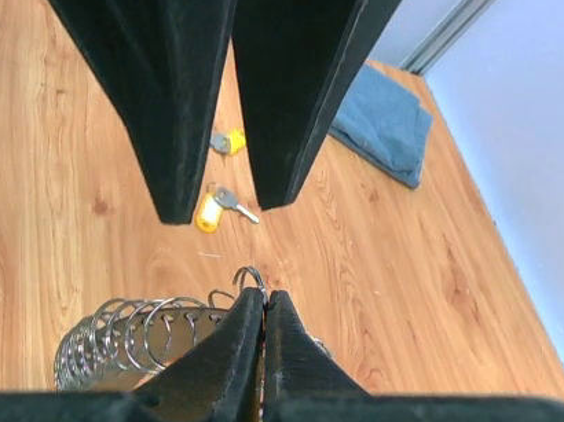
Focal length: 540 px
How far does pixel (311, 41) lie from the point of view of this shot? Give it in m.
0.131
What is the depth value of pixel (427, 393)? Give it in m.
0.544
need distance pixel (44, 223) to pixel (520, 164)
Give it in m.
0.681
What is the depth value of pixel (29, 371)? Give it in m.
0.362
